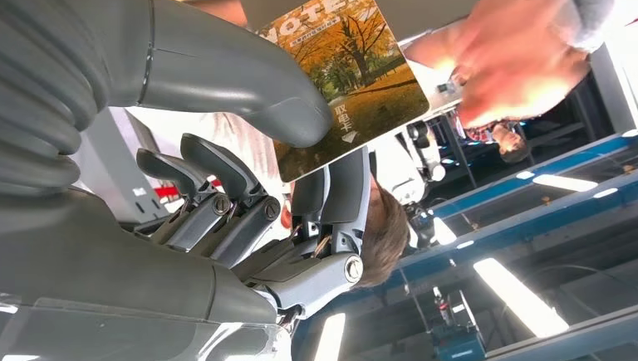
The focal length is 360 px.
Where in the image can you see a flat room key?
(349, 79)

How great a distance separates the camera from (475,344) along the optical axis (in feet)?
6.951

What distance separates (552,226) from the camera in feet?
11.254

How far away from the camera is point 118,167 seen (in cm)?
134.9

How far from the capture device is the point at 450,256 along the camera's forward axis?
360.0 cm

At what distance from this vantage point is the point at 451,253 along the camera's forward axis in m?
3.598

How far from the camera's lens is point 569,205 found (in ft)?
11.082

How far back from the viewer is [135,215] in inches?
50.95
